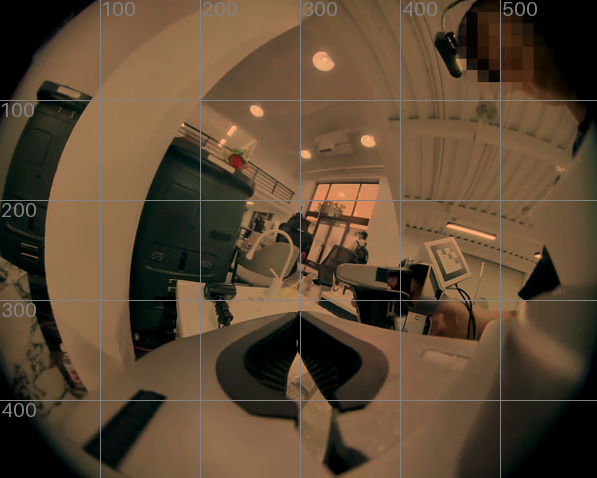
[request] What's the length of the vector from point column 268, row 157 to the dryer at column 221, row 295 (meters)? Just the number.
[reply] 6.71
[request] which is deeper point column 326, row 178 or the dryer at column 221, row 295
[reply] point column 326, row 178
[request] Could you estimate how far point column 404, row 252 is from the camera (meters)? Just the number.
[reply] 3.84
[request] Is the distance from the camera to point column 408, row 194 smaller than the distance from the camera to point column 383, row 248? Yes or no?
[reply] Yes.
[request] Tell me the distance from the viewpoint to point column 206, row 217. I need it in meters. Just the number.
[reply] 0.59
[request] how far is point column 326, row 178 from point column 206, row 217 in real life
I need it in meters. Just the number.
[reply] 6.51
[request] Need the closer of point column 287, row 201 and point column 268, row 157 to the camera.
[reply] point column 268, row 157
